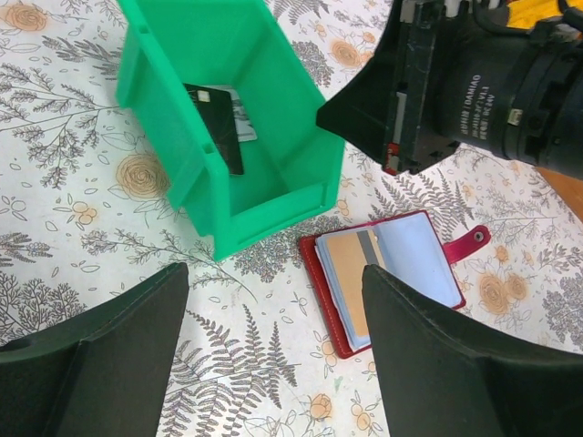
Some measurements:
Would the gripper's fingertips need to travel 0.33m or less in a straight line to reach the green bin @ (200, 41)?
Yes
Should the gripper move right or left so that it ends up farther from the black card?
Right
